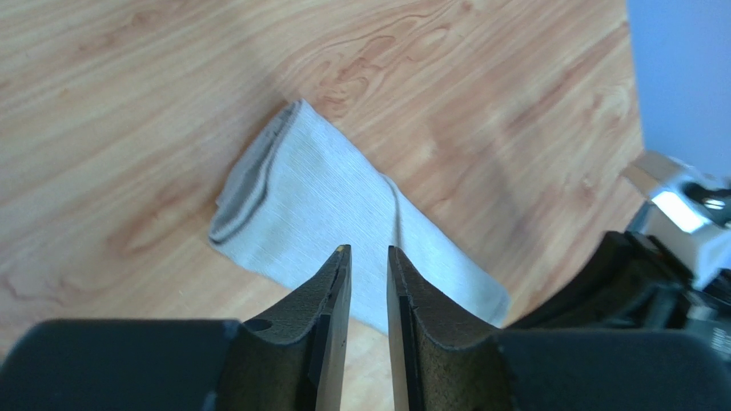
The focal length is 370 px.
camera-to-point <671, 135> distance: 52.1 cm
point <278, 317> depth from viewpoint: 7.8 cm
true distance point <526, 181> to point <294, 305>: 33.1 cm
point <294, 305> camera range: 8.7 cm
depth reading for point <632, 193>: 51.2 cm
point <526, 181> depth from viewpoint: 36.6 cm
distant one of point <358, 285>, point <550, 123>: point <550, 123>
